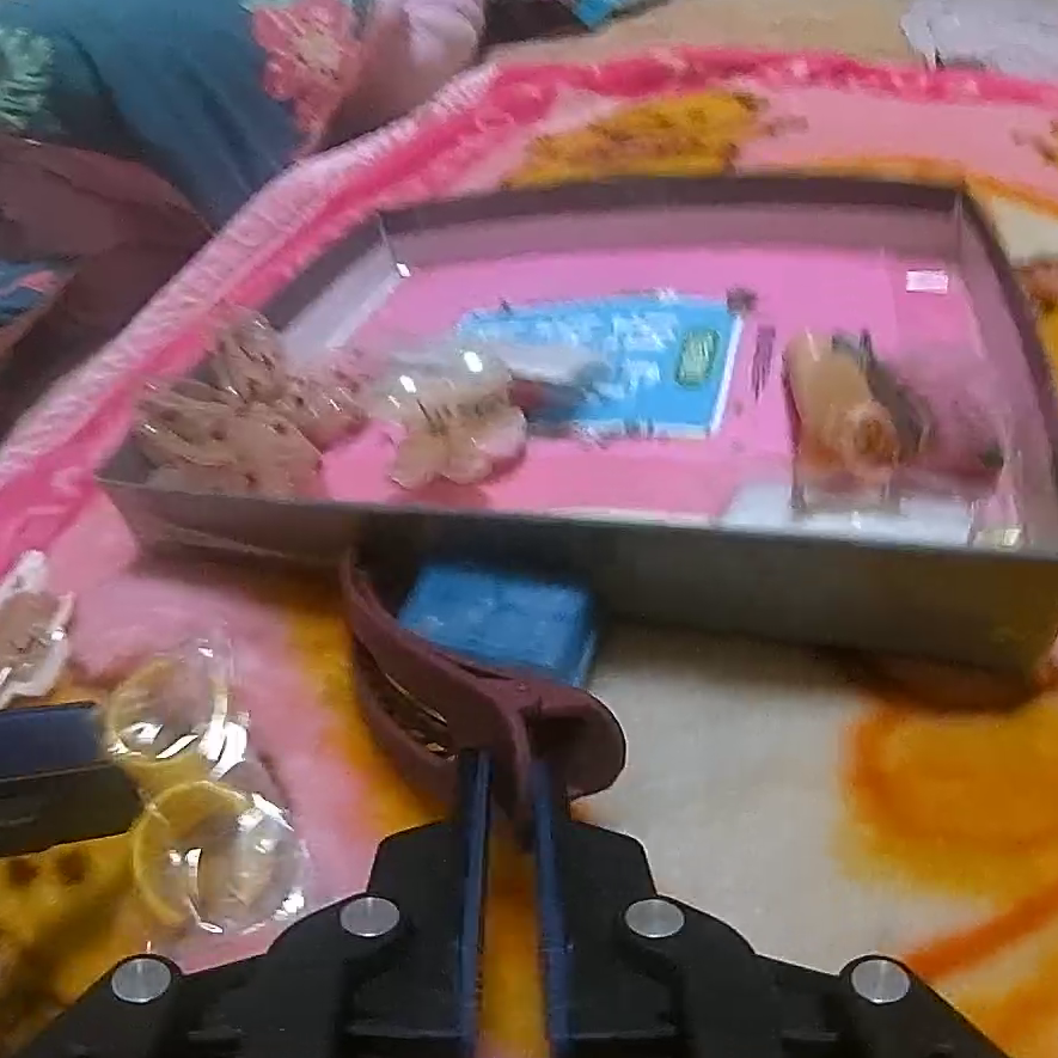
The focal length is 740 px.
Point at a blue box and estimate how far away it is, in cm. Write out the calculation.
Pixel: (503, 621)
Edges: (408, 598), (596, 639)
Size in pixels = √((596 − 408)² + (639 − 598)²) = 192 px
Real size ≈ 4.5 cm
Distance from the camera = focal length × real size ÷ size in pixels = 740 × 4.5 ÷ 192 = 17.3 cm
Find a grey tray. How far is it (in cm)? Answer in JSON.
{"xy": [754, 591], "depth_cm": 15.2}
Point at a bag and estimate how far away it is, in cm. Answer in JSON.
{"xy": [205, 848], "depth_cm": 15.1}
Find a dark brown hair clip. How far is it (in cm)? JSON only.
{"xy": [444, 680], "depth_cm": 14.8}
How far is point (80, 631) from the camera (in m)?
0.244
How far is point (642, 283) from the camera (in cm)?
29.7
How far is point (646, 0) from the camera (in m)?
1.056
